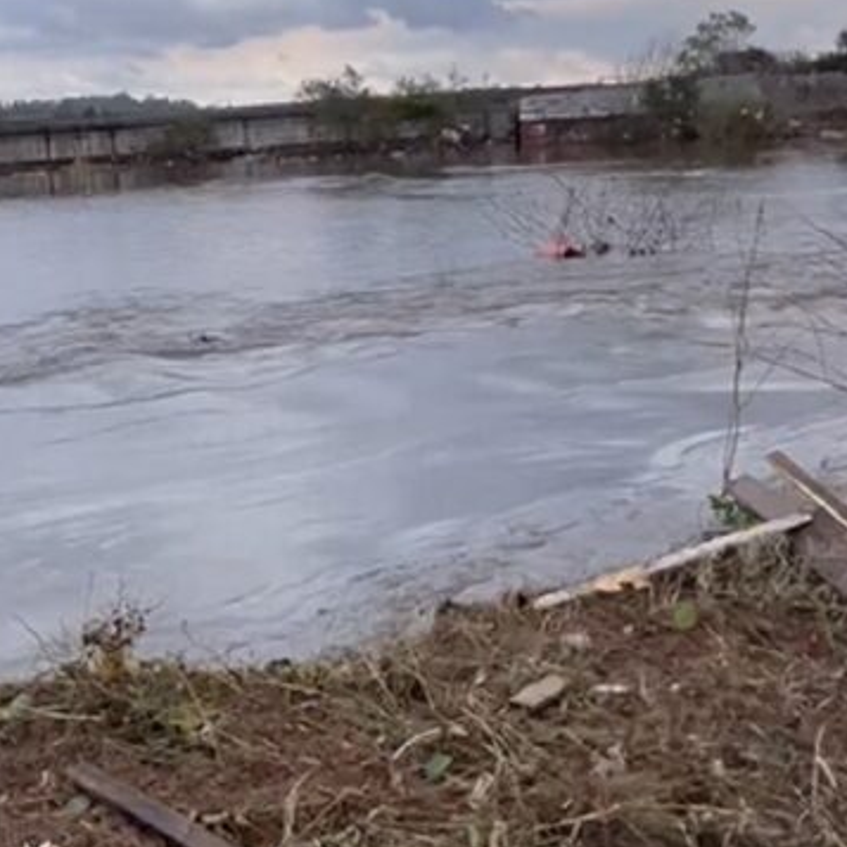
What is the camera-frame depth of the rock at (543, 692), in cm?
474.2
